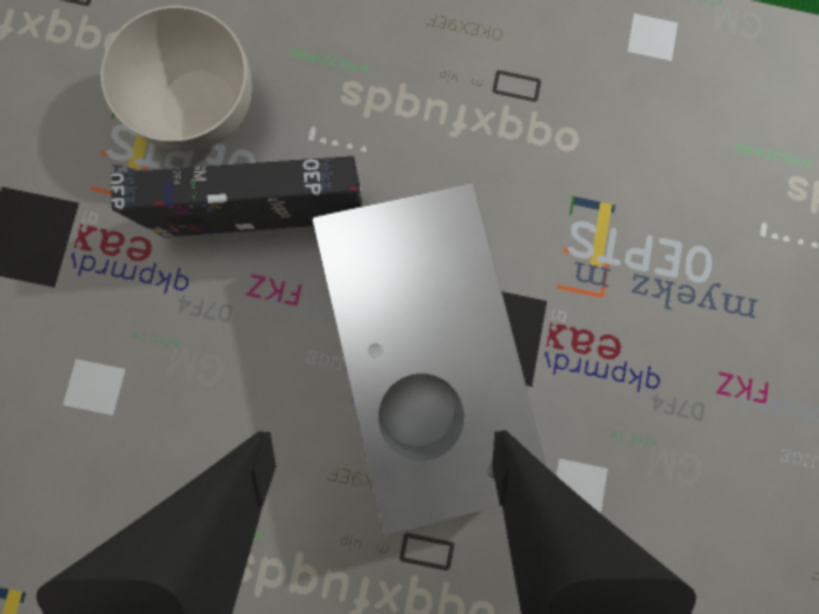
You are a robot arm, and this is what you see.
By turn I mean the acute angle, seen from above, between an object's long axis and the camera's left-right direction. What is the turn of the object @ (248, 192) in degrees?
approximately 5°
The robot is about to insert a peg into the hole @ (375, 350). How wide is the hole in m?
approximately 0.008 m
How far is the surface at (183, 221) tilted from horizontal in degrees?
approximately 90°
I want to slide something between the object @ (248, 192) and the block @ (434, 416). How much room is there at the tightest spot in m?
approximately 0.005 m
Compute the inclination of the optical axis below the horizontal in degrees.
approximately 84°
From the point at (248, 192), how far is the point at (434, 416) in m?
approximately 0.174 m
